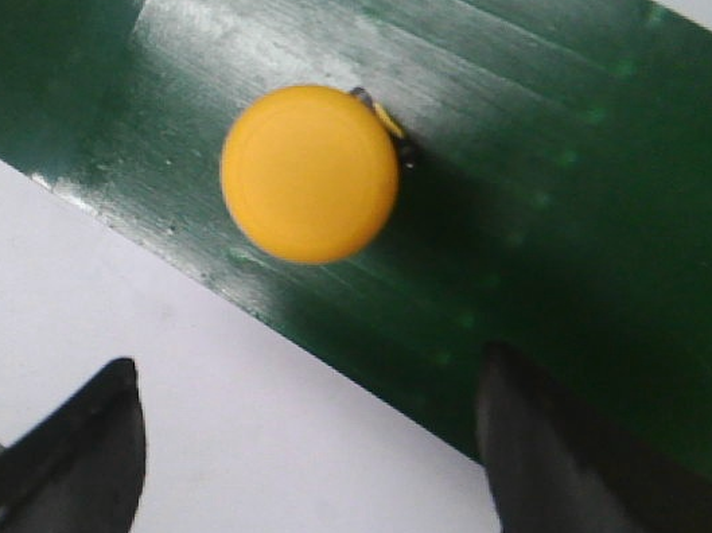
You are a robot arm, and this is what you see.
what sideways move puts the gripper in line with the yellow button? Give it in centimeters.
Answer: left by 0.2
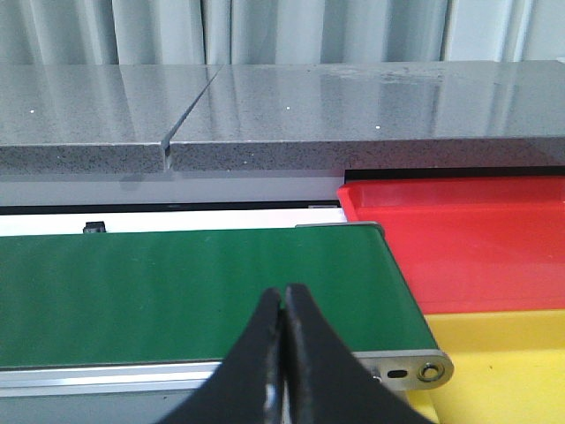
what sideways move puts the gripper in line with the yellow tray near (507,355)? Give it in centimeters.
Answer: right by 17.0
